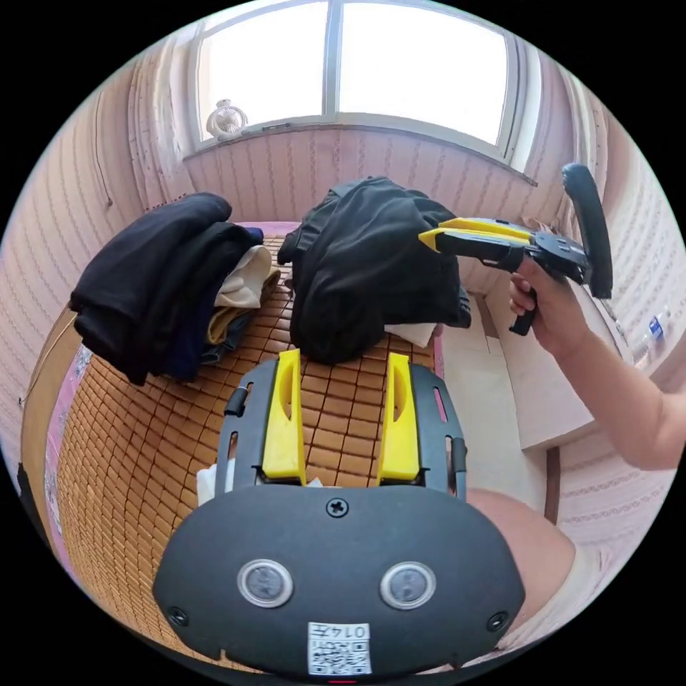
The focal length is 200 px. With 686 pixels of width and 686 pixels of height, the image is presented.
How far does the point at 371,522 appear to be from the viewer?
0.041m

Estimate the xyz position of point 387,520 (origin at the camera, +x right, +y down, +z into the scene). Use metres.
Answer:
(0.011, 0.045, 0.041)

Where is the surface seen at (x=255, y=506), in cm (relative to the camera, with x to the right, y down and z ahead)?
(-2.5, 4.3, 4.3)

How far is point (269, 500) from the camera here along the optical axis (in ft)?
0.147

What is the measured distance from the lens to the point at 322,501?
0.046m

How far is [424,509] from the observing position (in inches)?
1.70

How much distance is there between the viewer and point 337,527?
40 millimetres

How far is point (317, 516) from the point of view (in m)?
0.042

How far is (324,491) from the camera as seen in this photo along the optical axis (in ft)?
0.159

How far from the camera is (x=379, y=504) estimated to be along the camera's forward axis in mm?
45

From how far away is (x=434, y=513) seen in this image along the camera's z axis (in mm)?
42

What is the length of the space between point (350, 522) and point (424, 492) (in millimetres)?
23

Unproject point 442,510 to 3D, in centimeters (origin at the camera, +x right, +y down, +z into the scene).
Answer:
(2.8, 4.5, 4.3)
